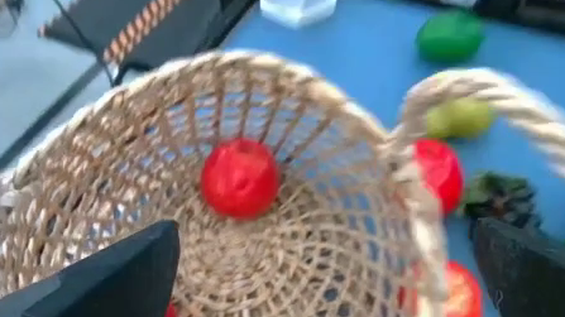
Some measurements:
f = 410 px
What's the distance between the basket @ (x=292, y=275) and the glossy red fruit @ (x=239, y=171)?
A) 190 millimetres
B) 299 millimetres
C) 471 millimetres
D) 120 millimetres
D

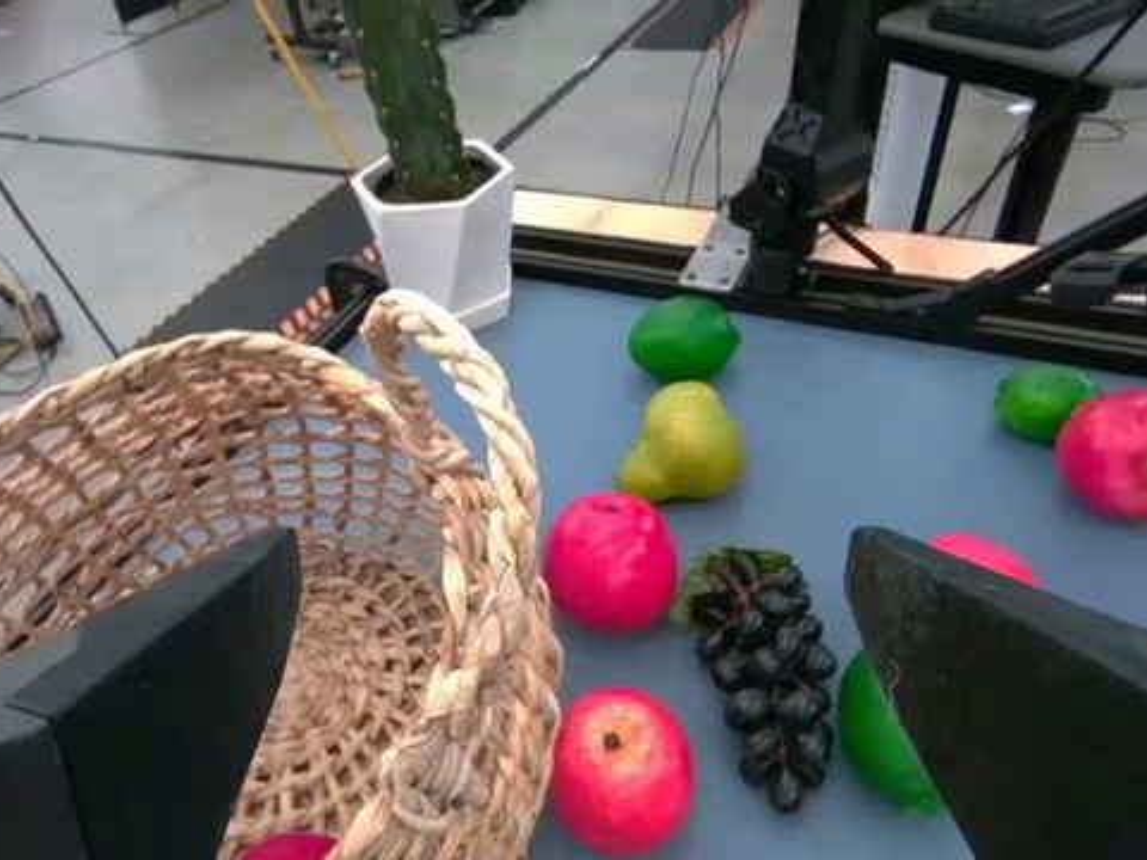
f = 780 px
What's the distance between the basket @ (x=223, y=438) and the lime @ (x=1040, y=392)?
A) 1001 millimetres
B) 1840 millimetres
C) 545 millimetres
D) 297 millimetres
C

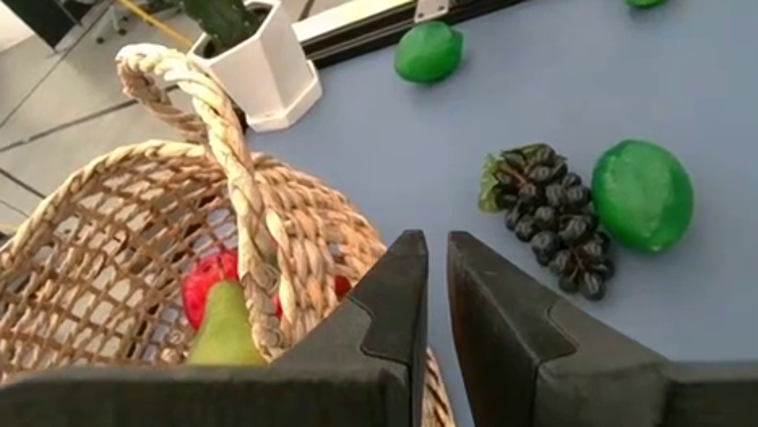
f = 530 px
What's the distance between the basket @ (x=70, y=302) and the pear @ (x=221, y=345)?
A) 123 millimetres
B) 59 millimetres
A

